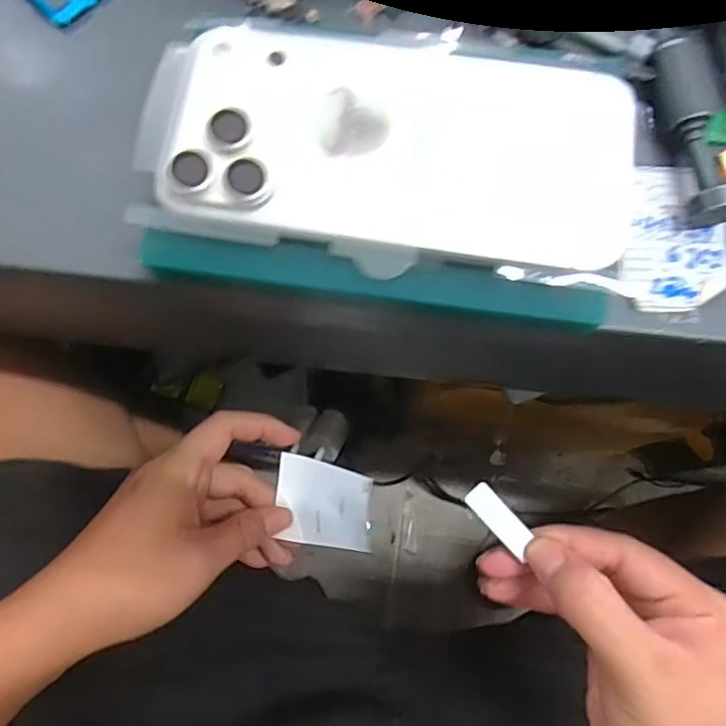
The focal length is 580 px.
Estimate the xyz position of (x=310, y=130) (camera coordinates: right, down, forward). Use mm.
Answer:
(-18, -80, 200)

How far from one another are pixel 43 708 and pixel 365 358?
443 millimetres

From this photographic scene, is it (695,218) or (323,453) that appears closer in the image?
(695,218)

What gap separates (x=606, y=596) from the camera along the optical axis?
9.46 inches

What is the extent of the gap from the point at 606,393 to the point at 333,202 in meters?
0.540

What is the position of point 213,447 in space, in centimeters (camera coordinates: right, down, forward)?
(-8.6, 4.8, 33.3)

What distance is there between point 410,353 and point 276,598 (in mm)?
316

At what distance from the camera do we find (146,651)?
1.276 feet

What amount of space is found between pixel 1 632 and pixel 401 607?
683 mm

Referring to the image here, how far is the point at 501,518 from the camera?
0.268 m

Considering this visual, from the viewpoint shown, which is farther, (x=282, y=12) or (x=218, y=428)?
(x=218, y=428)

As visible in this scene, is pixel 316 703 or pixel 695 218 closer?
pixel 695 218

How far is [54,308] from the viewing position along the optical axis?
1.386ft

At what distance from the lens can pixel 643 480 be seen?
855 mm

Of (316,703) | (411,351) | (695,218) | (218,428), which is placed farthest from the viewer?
(411,351)

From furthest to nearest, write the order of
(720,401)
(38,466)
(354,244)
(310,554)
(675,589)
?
(310,554), (720,401), (38,466), (675,589), (354,244)

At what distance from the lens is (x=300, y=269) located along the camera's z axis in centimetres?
19.8

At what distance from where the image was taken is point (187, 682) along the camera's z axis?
0.373 meters

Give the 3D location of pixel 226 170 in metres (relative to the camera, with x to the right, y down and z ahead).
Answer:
(-0.046, -0.065, 0.196)

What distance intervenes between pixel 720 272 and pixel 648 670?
0.158 metres

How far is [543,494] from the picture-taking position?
0.921m

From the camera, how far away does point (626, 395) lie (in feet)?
2.088

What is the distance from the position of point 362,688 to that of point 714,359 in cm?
45.6
